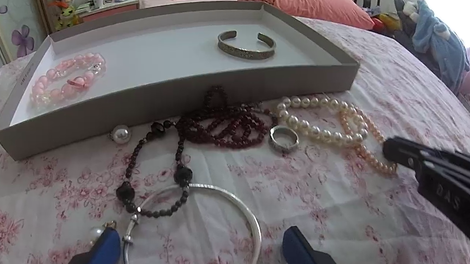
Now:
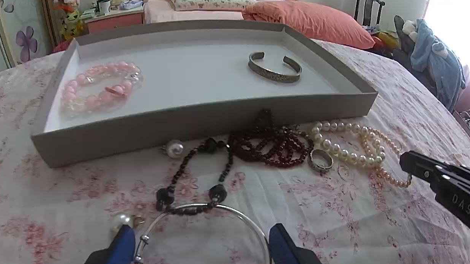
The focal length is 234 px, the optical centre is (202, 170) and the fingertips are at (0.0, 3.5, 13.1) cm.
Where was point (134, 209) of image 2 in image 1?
[79, 195]
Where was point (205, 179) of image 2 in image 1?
[149, 164]
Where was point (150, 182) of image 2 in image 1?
[96, 169]
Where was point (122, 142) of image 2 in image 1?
[71, 131]
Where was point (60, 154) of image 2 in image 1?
[21, 147]
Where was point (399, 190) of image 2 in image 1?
[384, 173]
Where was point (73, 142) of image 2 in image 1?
[30, 134]
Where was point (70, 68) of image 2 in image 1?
[42, 64]
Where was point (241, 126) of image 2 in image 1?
[195, 107]
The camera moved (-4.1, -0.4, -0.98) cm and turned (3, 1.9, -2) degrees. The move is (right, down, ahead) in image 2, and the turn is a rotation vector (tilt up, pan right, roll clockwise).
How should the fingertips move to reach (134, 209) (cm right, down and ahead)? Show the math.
In image 1: (79, 195)
Lens distortion: too large to triangulate
Depth by eye ≈ 13.8 cm
Right of the camera ≈ -4.2 cm
Down from the camera ≈ 2.4 cm
From the fingertips = (right, down, depth) - fingertips = (-4.2, 2.4, 13.8) - (0.0, 3.5, 13.1) = (-4.2, -1.1, 0.7) cm
Between the fingers? maybe
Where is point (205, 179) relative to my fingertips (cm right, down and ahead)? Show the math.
In image 1: (149, 164)
Lens distortion: small
Corrected for the turn = (149, 164) rotated by (-3, -1.9, 2) degrees = (141, 174)
Parallax in x = 141 - 205 = -64 px
Pixels from centre = 141 - 202 = -61 px
Depth = (focal length * move right - pixels from centre * move ahead) / parallax = (234 * (-4.1) - (-61) * (-0.98)) / (-64) = (-959.4 - 59.78) / (-64) = -1019.18 / (-64) = 15.9 cm
Right of the camera = (x - centre x) * depth / focal length = (205 - 202) * 15.9 / 234 = 0.2 cm
Down from the camera = (y - centre y) * depth / focal length = (179 - 170) * 15.9 / 234 = 0.6 cm
From the fingertips = (right, down, depth) - fingertips = (0.2, 0.6, 15.9) - (0.0, 3.5, 13.1) = (0.2, -2.9, 2.8) cm
Between the fingers? no
